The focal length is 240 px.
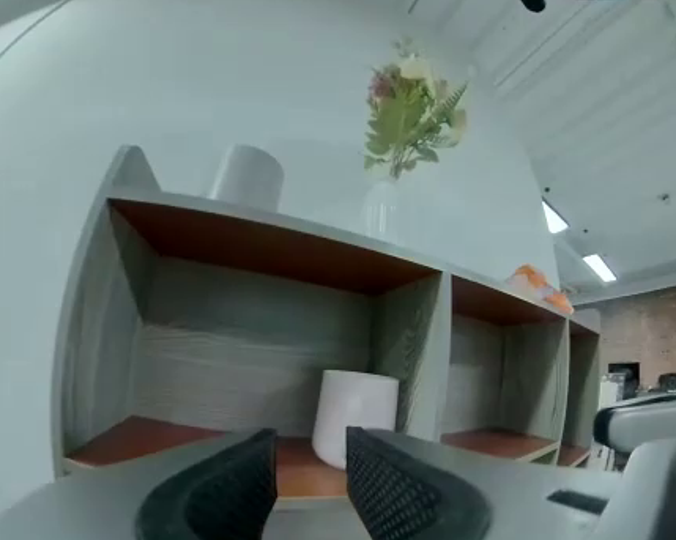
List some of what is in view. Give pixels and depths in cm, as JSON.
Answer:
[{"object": "cup", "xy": [355, 416], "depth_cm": 19.1}]

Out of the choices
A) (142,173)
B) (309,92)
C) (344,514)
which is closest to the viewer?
(142,173)

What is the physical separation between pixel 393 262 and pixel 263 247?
122 mm

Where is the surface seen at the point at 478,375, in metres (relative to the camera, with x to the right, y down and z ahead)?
(0.262, 0.184, 0.380)

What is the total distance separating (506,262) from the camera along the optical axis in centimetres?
49.3

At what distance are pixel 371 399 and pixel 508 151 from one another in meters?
0.88

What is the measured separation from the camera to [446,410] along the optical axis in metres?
0.34

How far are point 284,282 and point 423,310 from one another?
0.17 meters

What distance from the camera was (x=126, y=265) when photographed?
0.595ft

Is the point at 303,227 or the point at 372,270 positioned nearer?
the point at 303,227

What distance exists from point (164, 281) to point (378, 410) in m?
0.28

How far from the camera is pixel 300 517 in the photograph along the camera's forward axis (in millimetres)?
214

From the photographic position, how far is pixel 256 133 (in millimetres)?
368

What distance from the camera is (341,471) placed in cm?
17.9

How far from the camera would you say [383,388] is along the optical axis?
0.673ft

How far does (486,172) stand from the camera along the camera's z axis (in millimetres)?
571

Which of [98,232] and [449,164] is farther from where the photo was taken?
[449,164]

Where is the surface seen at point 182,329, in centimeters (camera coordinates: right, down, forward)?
(-18.3, 6.6, 23.8)
